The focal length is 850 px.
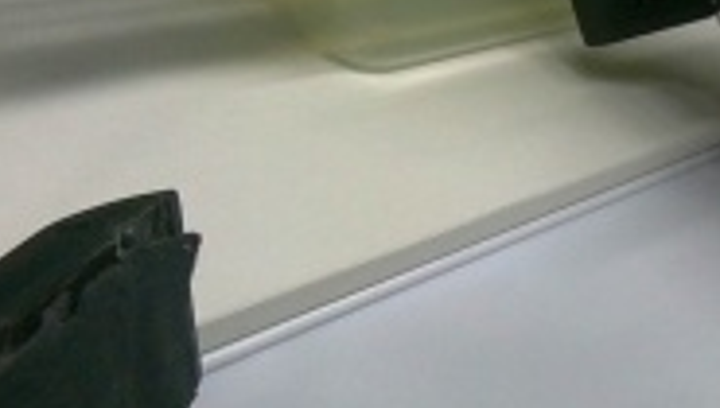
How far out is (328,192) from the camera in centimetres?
19.8

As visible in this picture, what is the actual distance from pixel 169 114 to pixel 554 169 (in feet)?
0.313

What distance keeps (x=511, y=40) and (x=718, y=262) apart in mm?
92

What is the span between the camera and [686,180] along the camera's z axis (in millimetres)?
248

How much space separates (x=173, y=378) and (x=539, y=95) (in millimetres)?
178

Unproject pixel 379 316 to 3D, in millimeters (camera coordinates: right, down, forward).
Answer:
(5, 25, 192)

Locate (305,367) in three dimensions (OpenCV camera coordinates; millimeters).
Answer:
(-10, 34, 179)

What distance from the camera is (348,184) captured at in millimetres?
200

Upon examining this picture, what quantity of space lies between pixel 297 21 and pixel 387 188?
0.065 m

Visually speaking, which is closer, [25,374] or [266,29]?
[25,374]

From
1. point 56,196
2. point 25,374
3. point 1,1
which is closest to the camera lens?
point 25,374

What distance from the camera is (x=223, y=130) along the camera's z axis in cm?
20.8

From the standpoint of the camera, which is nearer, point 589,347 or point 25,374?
point 25,374

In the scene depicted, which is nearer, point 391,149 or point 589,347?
point 589,347

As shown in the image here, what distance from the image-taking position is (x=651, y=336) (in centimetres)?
19.8

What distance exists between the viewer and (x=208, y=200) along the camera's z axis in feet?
0.624

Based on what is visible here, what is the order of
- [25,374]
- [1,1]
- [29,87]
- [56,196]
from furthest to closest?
[1,1]
[29,87]
[56,196]
[25,374]

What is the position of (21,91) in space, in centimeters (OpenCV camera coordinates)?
(-7.4, -2.5, 20.7)

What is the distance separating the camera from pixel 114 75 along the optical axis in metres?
0.217

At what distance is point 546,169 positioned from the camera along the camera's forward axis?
217mm

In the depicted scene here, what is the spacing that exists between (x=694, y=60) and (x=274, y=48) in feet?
0.461

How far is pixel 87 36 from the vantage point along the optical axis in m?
0.227

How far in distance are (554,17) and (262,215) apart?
125 mm
